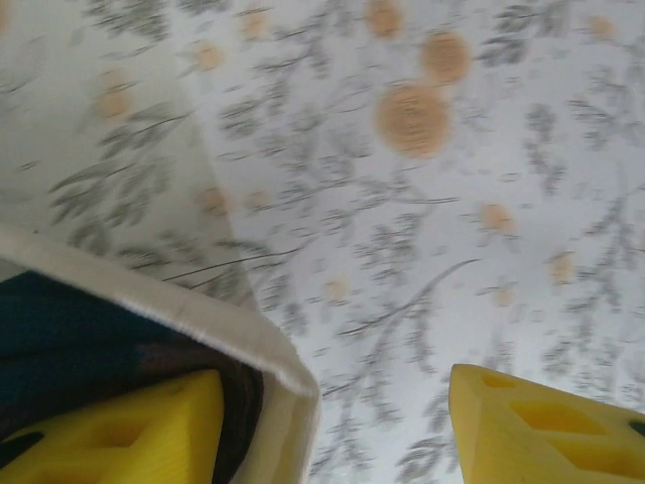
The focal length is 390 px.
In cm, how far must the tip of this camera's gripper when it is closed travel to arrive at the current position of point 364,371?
9.5

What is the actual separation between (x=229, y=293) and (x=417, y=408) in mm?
105

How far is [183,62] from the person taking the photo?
18.0 cm

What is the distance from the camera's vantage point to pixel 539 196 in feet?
0.69

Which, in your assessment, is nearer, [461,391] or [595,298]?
[461,391]

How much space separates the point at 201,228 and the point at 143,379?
95 mm

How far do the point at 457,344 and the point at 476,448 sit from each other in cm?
12.3

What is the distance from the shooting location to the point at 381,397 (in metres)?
0.18

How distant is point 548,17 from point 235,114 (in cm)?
18.9

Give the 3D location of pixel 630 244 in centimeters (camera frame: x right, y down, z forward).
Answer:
(17.3, 0.1, 22.1)

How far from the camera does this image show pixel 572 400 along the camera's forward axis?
0.07m

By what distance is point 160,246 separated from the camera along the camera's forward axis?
0.560 ft

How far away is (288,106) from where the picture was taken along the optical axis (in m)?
0.19

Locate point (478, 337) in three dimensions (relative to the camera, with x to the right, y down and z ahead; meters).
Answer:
(0.077, 0.048, 0.197)

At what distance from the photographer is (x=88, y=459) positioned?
61 millimetres

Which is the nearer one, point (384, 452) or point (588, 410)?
point (588, 410)

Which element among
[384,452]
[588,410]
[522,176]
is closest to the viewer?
[588,410]

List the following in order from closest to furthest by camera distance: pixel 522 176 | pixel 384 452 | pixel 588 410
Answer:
pixel 588 410 < pixel 384 452 < pixel 522 176

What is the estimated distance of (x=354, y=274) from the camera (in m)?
0.19

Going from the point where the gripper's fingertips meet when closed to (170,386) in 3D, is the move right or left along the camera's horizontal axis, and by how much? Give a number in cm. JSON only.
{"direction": "left", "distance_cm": 3.5}

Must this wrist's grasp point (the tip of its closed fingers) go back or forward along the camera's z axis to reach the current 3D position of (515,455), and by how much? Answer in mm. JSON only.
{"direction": "back", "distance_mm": 33}

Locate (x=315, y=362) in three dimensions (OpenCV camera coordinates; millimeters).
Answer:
(-5, 55, 180)

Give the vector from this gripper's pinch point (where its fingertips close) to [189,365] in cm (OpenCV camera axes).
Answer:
(-3.5, -0.5, 0.1)

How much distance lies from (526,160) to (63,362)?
0.22 meters

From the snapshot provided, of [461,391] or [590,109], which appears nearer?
[461,391]

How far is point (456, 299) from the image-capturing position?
196 millimetres
